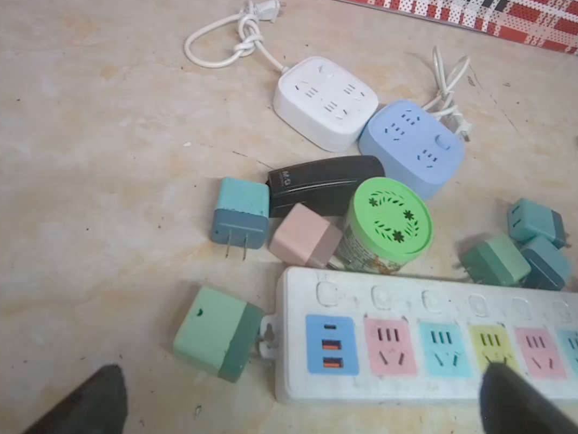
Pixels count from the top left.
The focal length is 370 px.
Using the usual image convention with the origin at the top-left corner, which has a greater row index: the white socket block near (325, 102) or the white power strip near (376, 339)?
the white power strip
If the goal is to get the white power strip farther from the photo's vertical midline, should I tap its left or right side?
left
Viewed upside down, would the white power strip look lower in the photo than the white socket block near (325, 102)?
no
If the camera had to face away from the white power strip, which way would it rotate, left or right?
left
